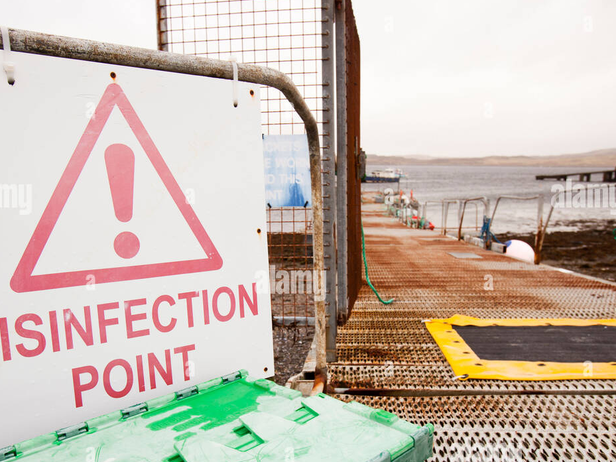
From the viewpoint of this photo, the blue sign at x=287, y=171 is 2.44 meters away.
